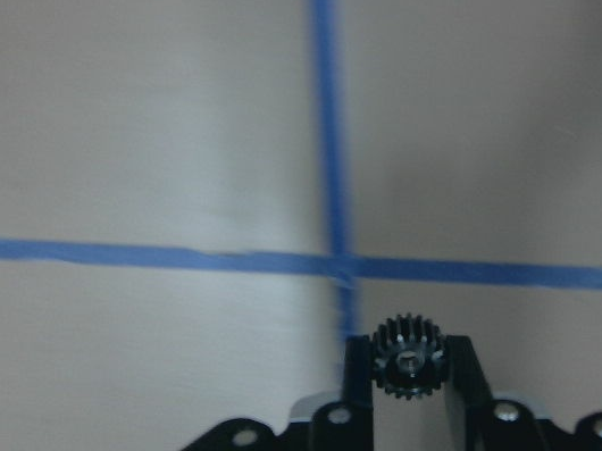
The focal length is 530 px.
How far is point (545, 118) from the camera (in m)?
0.21
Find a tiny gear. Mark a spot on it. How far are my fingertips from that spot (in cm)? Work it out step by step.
Where the fingertips would meet: at (407, 369), depth ≈ 16.0 cm
Tiny gear: at (410, 359), depth ≈ 14.1 cm
Ahead = object depth - fingertip depth = 14.1 - 16.0 = -1.9 cm
Right of the fingertips ≈ -0.1 cm
Down from the fingertips ≈ -1.0 cm
Straight-line distance = sqrt(ahead^2 + right^2 + down^2) = sqrt((-1.9)^2 + (-0.1)^2 + (-1.0)^2) = 2.1 cm
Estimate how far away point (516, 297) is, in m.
0.23
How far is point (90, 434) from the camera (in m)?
0.27
